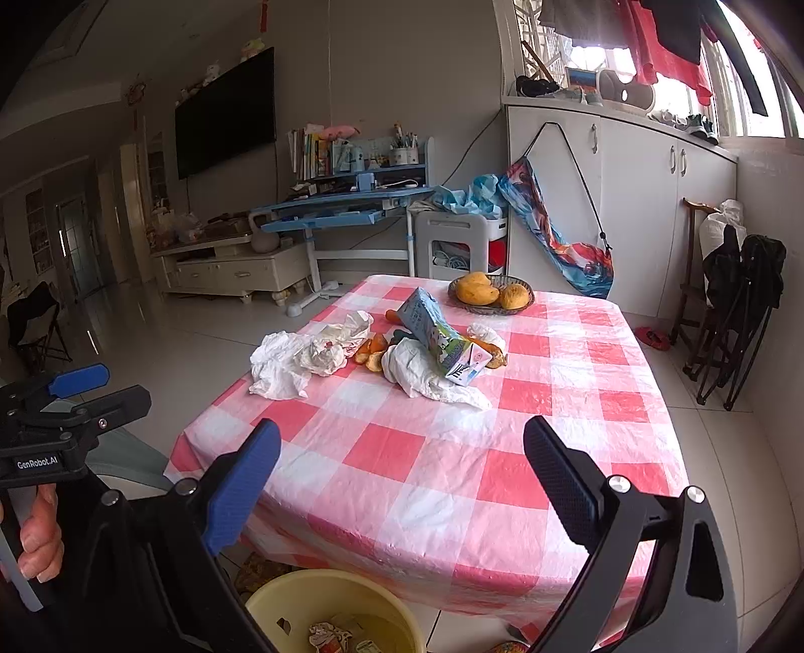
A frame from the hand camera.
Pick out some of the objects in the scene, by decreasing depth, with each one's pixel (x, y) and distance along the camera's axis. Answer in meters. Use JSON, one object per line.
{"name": "black flat-screen television", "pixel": [231, 116], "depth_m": 1.480}
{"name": "gray plastic stool", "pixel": [475, 231], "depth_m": 1.186}
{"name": "yellow mango", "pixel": [474, 277], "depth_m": 0.521}
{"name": "yellow mango", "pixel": [479, 294], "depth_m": 0.477}
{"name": "yellow mango", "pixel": [514, 296], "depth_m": 0.464}
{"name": "crumpled white tissue", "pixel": [478, 330], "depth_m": 0.400}
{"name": "crumpled white tissue", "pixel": [276, 375], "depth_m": 0.339}
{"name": "crumpled white tissue", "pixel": [328, 351], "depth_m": 0.332}
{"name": "crumpled white tissue", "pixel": [408, 363], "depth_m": 0.321}
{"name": "blue milk carton", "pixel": [460, 360], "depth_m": 0.296}

